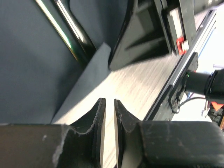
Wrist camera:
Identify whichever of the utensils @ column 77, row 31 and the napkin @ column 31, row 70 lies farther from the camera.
the utensils
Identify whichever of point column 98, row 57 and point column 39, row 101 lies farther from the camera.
point column 98, row 57
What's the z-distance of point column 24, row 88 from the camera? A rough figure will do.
about 13 cm
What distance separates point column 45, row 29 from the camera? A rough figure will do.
about 13 cm
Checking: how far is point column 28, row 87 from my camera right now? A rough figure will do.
about 13 cm
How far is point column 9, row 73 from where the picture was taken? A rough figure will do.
about 12 cm
